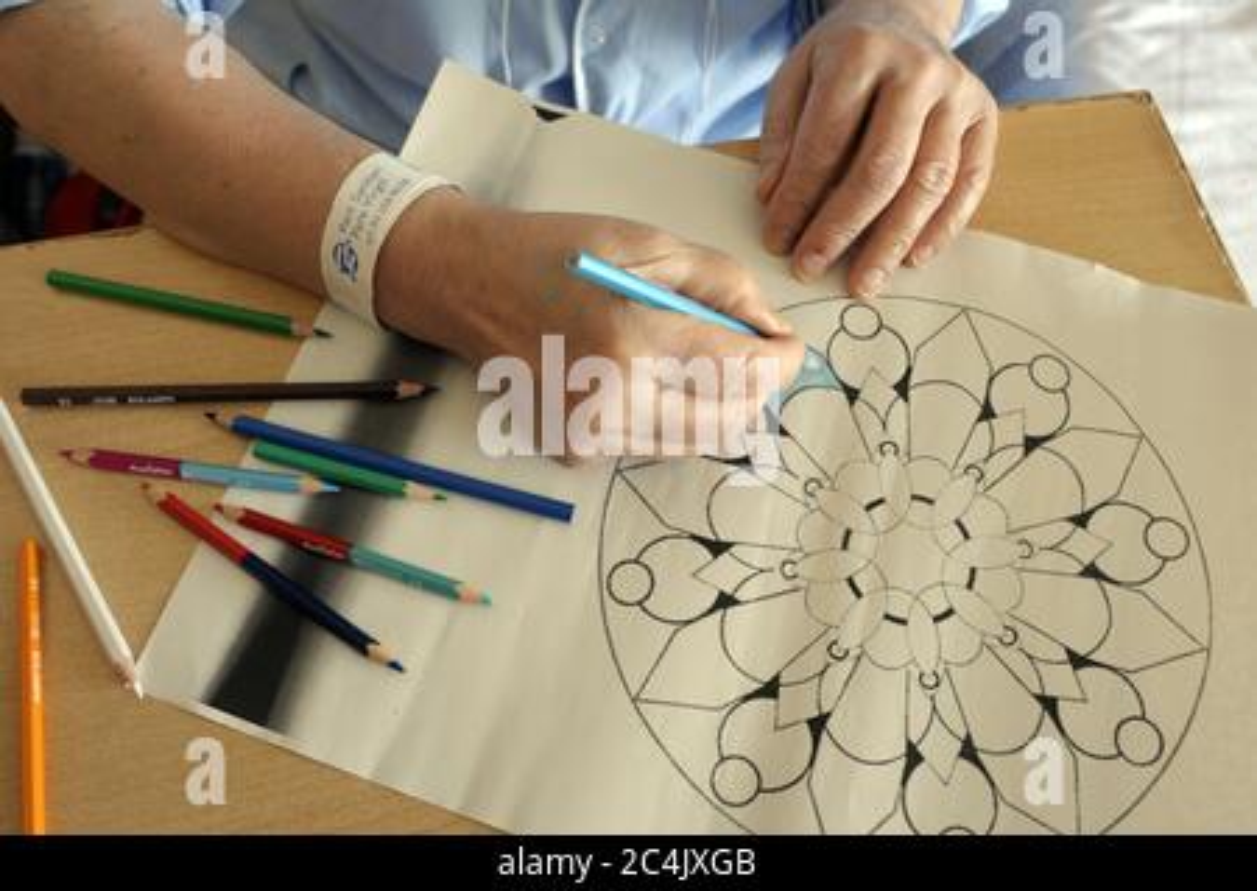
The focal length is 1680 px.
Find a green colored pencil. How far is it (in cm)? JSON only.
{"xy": [182, 305], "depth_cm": 72.2}
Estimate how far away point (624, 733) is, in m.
0.645
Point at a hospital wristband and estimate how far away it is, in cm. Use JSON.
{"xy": [367, 227], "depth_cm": 71.4}
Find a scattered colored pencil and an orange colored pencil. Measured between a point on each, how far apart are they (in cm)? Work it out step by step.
Scattered colored pencil: pixel (222, 392), depth ≈ 70.0 cm
Orange colored pencil: pixel (32, 691), depth ≈ 63.8 cm
Offset across the image ≈ 12.9 cm
Depth offset = 70.0 - 63.8 = 6.2 cm
Straight-line distance = √(offset across the image² + depth offset²) = √(12.9² + 6.2²) = 14.3 cm
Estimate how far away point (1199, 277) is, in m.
0.739
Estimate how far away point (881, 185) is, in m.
0.736
